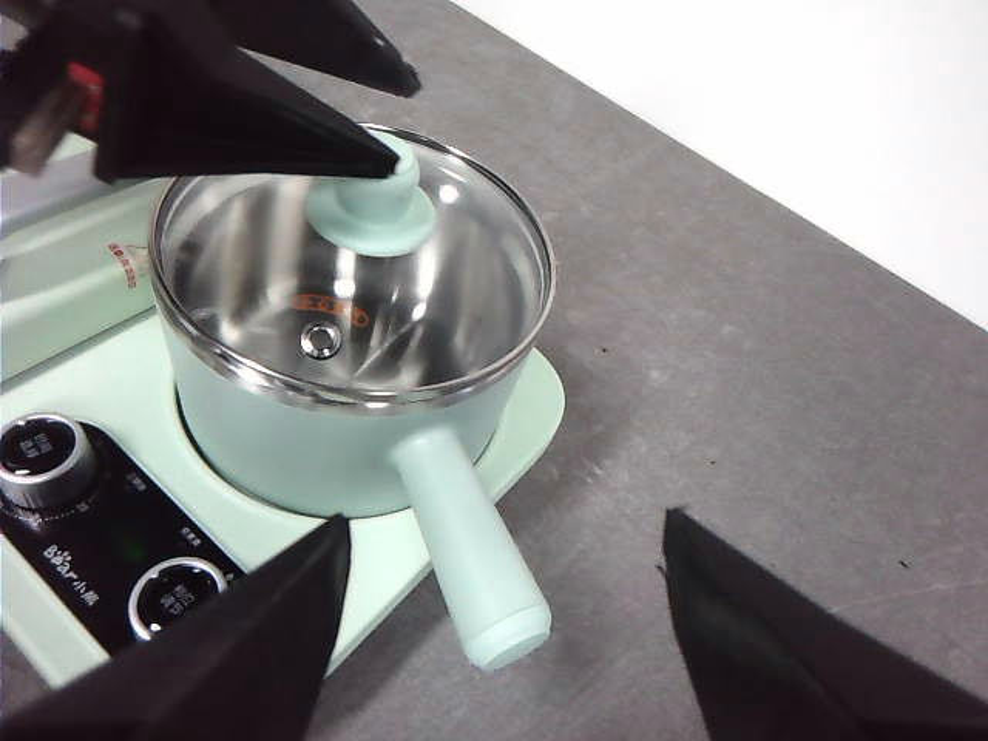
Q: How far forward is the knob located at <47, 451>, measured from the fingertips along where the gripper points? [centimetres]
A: I'd say 13.5 centimetres.
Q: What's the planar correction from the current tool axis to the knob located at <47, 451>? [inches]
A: It's 7.0 inches to the left and 2.2 inches down in the gripper's frame.
